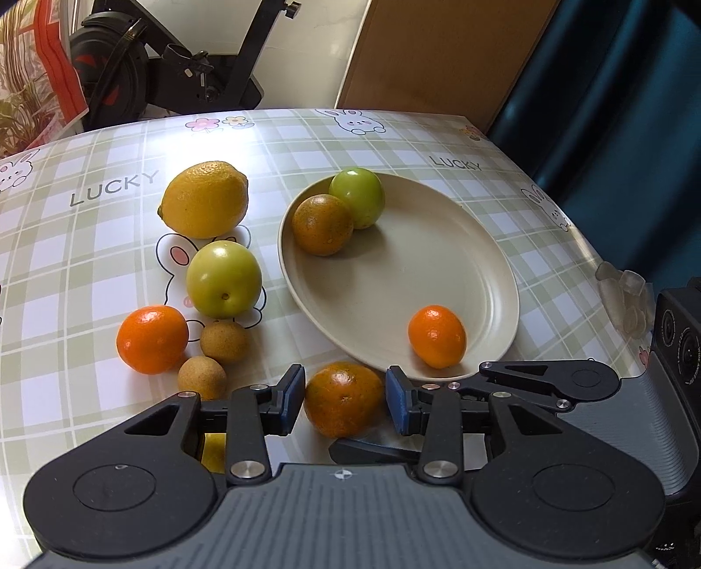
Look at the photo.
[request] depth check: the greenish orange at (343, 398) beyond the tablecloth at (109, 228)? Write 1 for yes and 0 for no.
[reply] 0
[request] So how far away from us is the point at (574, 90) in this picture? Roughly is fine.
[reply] 39 centimeters or so.
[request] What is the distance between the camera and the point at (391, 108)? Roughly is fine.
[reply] 56 centimeters.
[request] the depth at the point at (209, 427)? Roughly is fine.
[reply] Roughly 9 centimeters.
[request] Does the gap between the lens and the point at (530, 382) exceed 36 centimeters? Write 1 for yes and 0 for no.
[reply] 0
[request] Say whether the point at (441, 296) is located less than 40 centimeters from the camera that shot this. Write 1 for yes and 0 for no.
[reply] 1
